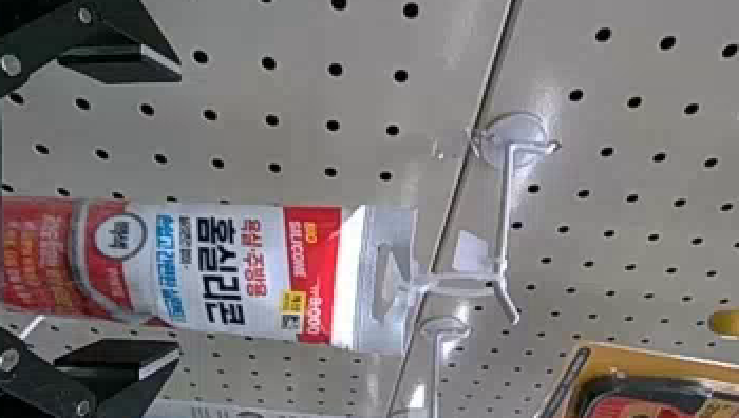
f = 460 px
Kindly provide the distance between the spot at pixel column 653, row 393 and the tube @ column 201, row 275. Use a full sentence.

The actual distance between the spot at pixel column 653, row 393 and the tube @ column 201, row 275 is close to 27 cm.

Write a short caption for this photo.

Silicone tube hanging on a display hook

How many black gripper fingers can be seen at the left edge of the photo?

Two

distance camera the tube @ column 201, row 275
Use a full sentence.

The camera sees the tube @ column 201, row 275 at a depth of 15 cm.

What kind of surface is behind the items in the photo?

A pale pegboard with holes

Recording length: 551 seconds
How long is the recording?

The recording is 551 seconds long.

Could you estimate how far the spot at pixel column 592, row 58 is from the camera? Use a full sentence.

The estimated depth of the spot at pixel column 592, row 58 from the camera is 20 cm.

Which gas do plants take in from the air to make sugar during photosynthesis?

Plants take in carbon dioxide during photosynthesis.

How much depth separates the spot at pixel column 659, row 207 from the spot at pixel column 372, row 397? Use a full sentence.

Seen from the camera, the spot at pixel column 372, row 397 lies further off than the spot at pixel column 659, row 207 by about 20 cm.

